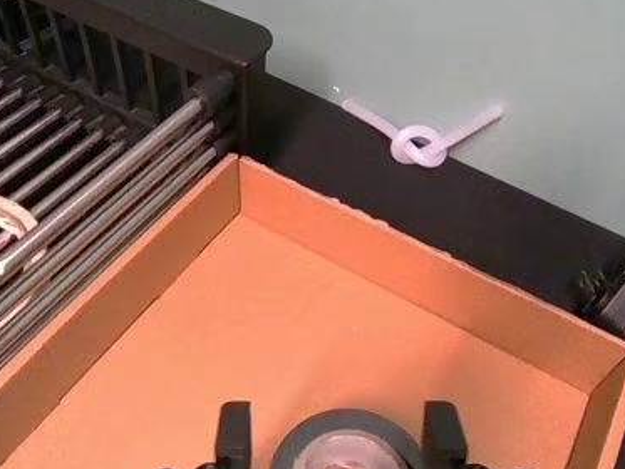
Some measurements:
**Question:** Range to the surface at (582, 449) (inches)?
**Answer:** 10.0in

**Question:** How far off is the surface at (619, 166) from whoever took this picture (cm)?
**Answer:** 32.3cm

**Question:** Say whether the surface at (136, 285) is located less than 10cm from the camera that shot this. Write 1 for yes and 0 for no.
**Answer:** 0

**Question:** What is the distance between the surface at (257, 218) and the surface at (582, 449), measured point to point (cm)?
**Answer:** 18.3cm

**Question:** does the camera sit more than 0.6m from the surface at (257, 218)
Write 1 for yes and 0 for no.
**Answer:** 0

